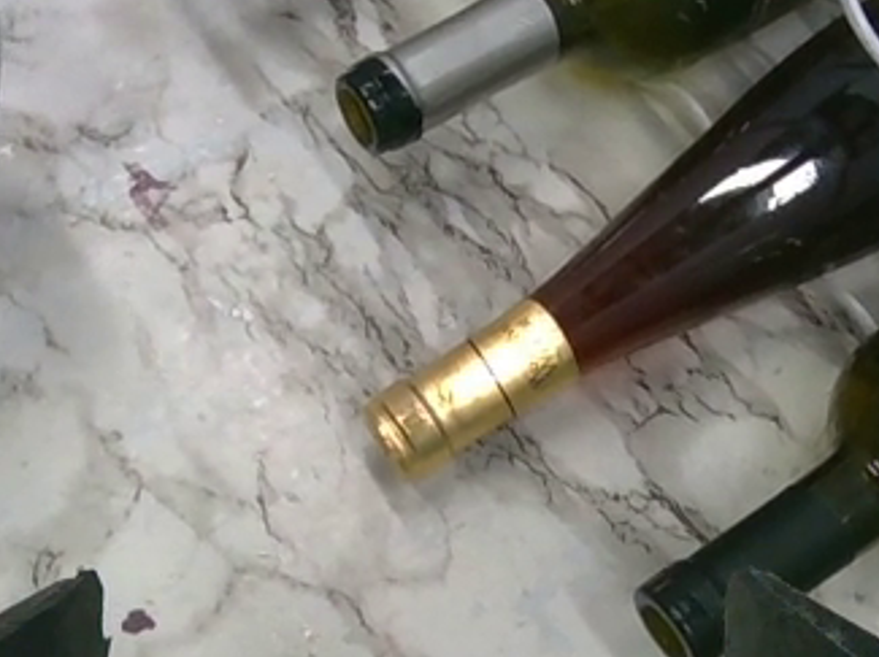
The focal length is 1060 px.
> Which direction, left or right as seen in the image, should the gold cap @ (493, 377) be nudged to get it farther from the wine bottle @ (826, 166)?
Left
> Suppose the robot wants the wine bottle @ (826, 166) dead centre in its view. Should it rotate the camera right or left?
Right
